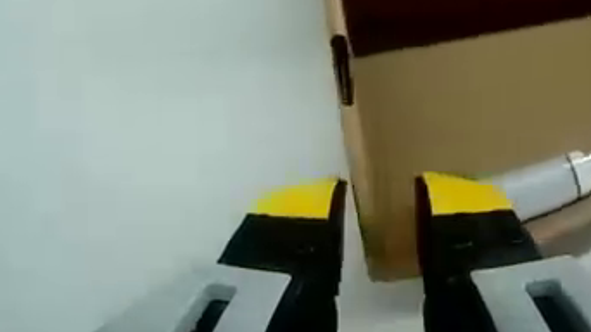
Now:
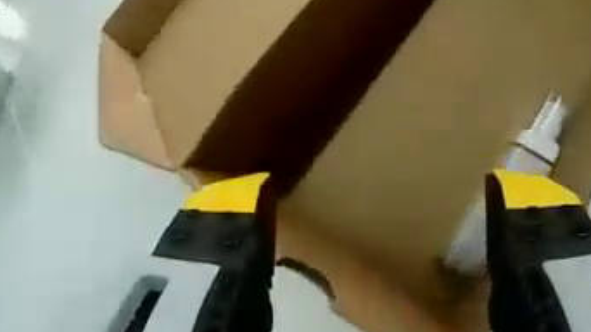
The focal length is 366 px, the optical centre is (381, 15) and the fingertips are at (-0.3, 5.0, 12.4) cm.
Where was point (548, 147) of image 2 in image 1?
[587, 182]
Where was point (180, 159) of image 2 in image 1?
out of view
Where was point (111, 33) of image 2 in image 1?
out of view
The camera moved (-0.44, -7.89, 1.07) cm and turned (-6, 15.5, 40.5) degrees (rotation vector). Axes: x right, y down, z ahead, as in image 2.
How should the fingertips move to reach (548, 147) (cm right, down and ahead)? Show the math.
In image 1: (587, 182)
Lens distortion: too large to triangulate
Estimated depth ≈ 18.2 cm
Right of the camera ≈ 9.5 cm
Down from the camera ≈ 7.5 cm
From the fingertips = (right, down, depth) − fingertips = (9.5, 7.5, 18.2) − (-0.3, 5.0, 12.4) = (9.8, 2.5, 5.8) cm
Would closing now pinch that exact spot? no
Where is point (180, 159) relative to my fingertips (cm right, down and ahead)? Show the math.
In image 1: out of view, so can't triangulate
Estimated depth ≈ 13.8 cm
Right of the camera ≈ -9.1 cm
Down from the camera ≈ 6.5 cm
From the fingertips = (right, down, depth) − fingertips = (-9.1, 6.5, 13.8) − (-0.3, 5.0, 12.4) = (-8.8, 1.5, 1.4) cm
Would closing now pinch that exact spot? no
